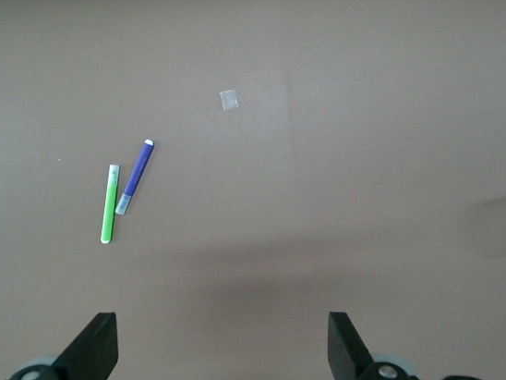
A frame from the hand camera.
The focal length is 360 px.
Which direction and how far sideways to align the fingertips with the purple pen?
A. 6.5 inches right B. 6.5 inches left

B

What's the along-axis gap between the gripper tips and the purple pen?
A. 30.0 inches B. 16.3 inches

B

